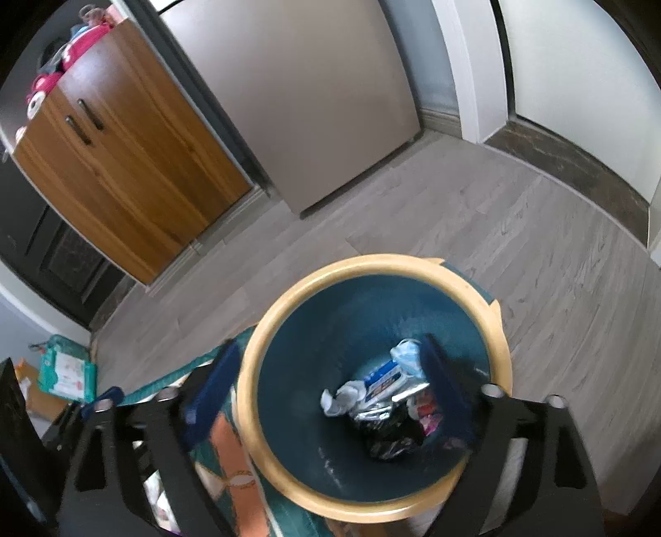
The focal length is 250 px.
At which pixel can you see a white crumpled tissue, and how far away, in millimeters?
(340,402), 355 millimeters

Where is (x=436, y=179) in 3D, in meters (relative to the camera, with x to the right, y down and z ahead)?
(0.313, -0.277, 0.671)

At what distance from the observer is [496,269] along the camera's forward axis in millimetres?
461

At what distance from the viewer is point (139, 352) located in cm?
78.9

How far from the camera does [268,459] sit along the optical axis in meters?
0.185

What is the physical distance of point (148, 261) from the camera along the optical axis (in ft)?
2.599

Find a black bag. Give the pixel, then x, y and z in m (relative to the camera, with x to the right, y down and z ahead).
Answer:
[388,444], at (0.087, 0.257, 0.312)

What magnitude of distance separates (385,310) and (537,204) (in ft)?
1.819

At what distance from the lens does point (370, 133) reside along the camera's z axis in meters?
0.696

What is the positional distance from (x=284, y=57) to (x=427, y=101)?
0.562m

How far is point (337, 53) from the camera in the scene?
491mm

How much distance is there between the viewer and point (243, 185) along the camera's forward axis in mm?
850

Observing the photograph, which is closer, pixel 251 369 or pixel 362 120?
pixel 251 369

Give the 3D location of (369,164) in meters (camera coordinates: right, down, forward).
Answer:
(0.123, -0.351, 0.762)

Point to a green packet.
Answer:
[66,374]

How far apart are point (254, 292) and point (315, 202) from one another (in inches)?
12.74

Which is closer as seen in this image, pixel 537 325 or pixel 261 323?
pixel 261 323

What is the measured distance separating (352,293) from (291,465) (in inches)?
8.02

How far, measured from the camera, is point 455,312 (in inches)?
8.87

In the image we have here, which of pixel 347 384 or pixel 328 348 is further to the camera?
pixel 347 384
